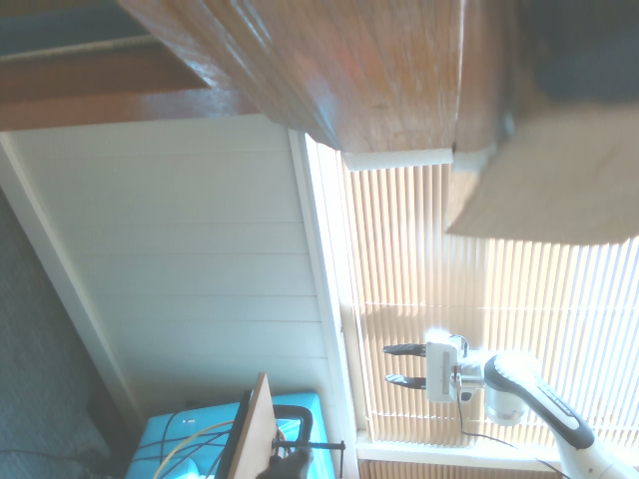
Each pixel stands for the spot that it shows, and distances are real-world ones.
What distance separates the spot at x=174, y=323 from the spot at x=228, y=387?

33.9 cm

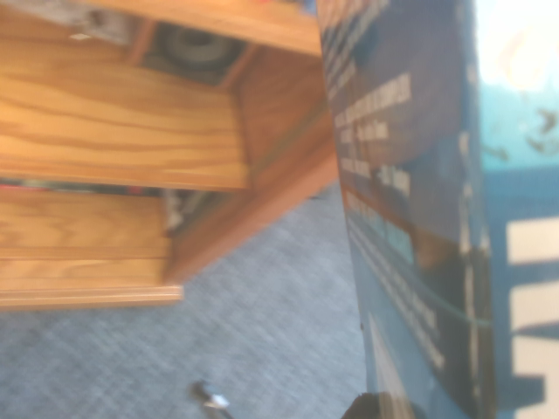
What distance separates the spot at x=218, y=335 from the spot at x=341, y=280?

37.5 cm

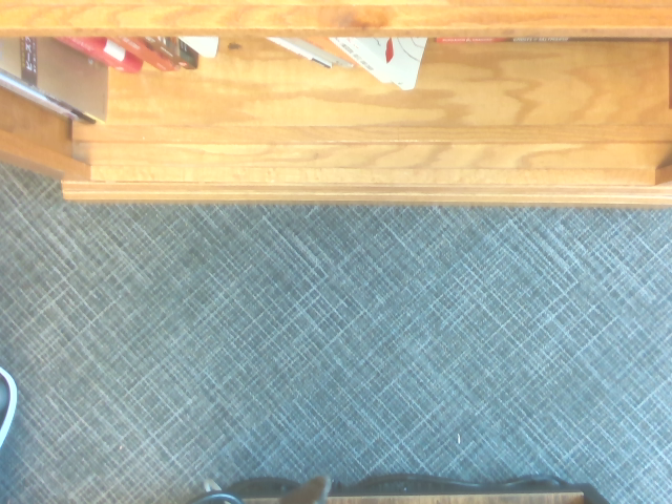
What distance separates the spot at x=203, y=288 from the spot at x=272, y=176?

22.3 cm

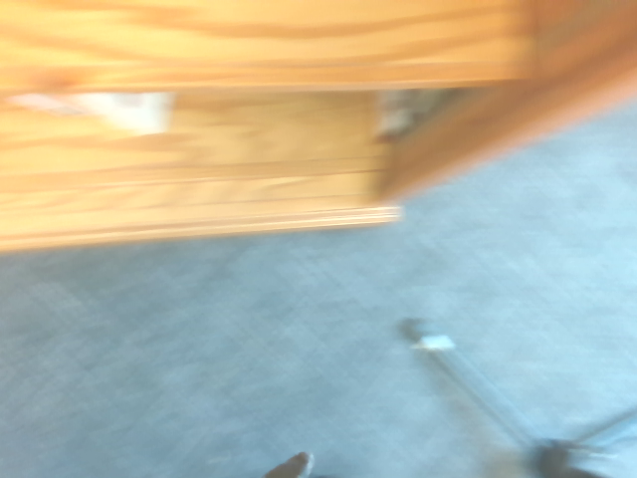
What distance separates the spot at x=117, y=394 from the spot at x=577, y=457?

75.6 cm

